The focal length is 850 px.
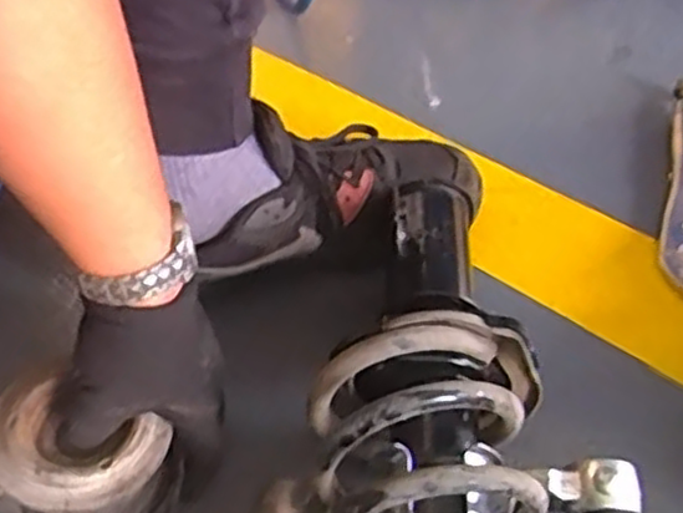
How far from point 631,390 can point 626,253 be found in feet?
0.40

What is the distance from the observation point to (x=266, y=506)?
0.49m

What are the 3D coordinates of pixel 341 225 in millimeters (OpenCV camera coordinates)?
(0, -21, 592)

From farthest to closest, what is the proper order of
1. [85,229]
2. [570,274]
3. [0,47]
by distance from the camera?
[570,274], [85,229], [0,47]

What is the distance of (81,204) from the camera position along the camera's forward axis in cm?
38.7

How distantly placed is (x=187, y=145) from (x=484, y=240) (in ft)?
0.83

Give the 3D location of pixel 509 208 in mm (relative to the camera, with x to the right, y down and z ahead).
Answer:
(135, -39, 682)

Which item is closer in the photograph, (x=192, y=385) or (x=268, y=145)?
(x=192, y=385)

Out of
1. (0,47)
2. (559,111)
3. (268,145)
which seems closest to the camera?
(0,47)

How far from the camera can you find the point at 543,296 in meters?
0.62

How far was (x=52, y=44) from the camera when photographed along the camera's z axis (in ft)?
1.10

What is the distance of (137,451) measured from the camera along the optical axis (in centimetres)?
47.3

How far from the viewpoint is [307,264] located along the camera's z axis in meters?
0.63

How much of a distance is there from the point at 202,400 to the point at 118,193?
149 mm

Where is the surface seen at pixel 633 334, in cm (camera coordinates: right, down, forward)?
(20.4, 5.4, 59.1)

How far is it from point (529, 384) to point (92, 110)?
0.28 metres

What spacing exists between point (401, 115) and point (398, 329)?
0.34 m

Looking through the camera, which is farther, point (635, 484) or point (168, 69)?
point (168, 69)

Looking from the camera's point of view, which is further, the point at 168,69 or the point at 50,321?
the point at 50,321

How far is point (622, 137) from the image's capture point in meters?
0.74

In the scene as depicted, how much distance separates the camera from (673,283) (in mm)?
621

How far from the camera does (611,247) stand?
2.121ft

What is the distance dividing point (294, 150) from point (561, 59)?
356 millimetres
